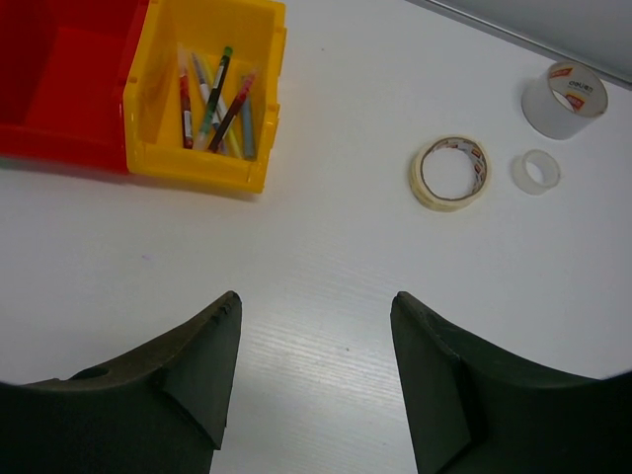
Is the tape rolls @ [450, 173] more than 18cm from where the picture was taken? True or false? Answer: true
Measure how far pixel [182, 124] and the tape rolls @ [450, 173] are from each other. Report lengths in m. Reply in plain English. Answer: The estimated distance from the tape rolls @ [450, 173] to pixel [182, 124] is 0.292m.
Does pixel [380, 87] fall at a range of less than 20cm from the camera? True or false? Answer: false
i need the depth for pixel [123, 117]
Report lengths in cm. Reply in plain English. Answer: Seen from the camera, pixel [123, 117] lies at a depth of 31.3cm.
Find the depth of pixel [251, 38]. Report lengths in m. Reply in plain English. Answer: The distance from the camera to pixel [251, 38] is 0.397m.
